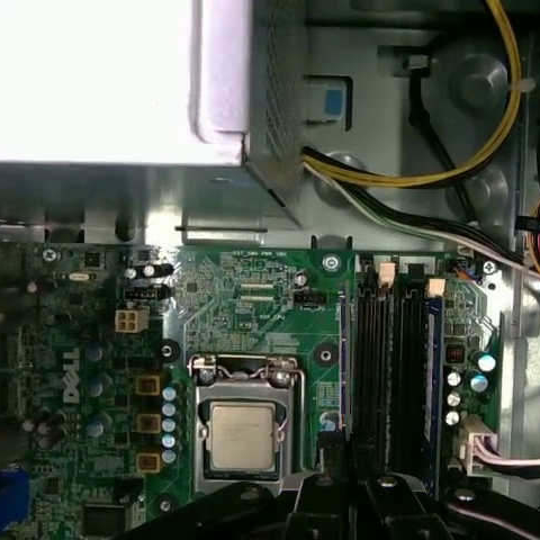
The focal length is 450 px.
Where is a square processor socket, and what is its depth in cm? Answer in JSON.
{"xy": [243, 428], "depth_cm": 20.4}
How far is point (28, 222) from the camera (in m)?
0.201
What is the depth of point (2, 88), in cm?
6.6
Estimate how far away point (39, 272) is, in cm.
20.9
